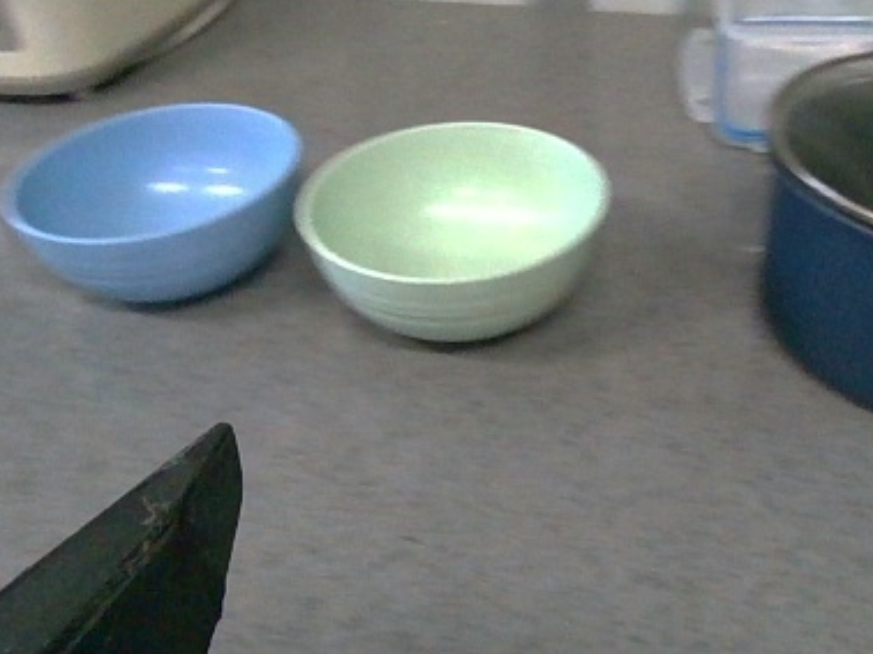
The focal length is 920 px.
lateral correction for the green bowl near (446,232) ... left
lateral correction for the blue bowl near (155,204) ... left
axial distance tip to the blue bowl near (155,204) ... 35.2 cm
the green bowl near (446,232) ahead of fingertips along the approach axis ... 32.0 cm
